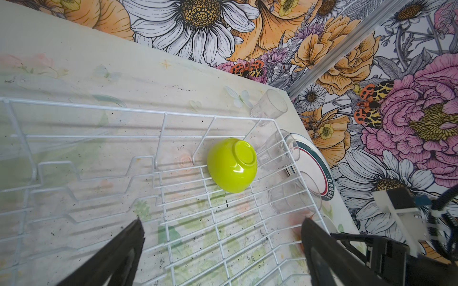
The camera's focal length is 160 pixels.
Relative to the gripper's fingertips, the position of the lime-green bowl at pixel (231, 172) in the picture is higher.
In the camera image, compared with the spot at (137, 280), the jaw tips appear higher.
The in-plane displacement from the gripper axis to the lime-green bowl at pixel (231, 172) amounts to 1.8 cm right and 9.5 cm down.
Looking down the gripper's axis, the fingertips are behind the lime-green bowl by 17.3 cm.
